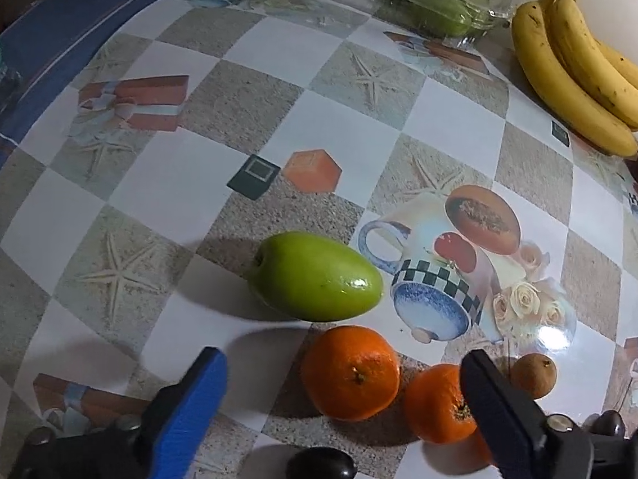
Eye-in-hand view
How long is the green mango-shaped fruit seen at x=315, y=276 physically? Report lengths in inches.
2.1
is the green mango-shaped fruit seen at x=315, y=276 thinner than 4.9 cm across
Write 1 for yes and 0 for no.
1
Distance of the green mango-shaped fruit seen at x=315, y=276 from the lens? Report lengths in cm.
13.2
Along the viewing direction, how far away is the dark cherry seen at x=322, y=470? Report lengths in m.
0.119
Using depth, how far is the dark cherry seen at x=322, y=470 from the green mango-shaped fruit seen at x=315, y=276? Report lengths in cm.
7.9
